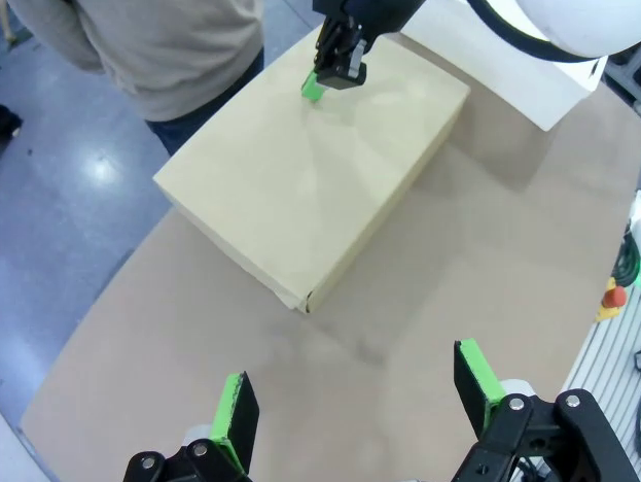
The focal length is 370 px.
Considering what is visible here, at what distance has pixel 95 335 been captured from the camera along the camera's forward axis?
43.8 cm

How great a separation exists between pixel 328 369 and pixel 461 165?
14.04 inches

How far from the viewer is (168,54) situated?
465 mm

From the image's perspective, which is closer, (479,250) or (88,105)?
(479,250)

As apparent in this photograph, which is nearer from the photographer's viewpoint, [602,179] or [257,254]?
[257,254]

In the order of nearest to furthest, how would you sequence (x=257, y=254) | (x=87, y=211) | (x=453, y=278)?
(x=257, y=254) → (x=453, y=278) → (x=87, y=211)

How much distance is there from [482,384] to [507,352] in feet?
1.40

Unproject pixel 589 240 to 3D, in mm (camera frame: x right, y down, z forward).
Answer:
(443, -6, 503)

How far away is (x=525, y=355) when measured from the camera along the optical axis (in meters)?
0.45

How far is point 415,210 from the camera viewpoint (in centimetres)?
50.7

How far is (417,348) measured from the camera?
448 mm

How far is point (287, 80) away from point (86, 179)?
143.5cm

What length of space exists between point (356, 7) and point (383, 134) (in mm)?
167

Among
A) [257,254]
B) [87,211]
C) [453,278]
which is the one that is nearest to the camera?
[257,254]

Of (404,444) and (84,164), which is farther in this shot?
(84,164)

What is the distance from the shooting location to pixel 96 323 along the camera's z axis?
44.3 cm

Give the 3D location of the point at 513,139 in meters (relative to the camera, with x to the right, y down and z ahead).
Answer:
(0.326, -0.175, 0.557)

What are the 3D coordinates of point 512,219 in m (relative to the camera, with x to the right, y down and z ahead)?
(0.290, -0.034, 0.510)

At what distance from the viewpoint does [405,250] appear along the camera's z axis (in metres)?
0.49

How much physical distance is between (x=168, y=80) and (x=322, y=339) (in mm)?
448

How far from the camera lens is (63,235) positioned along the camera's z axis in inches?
53.52

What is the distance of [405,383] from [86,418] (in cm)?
43.9

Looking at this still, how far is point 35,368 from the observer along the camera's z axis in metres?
1.17
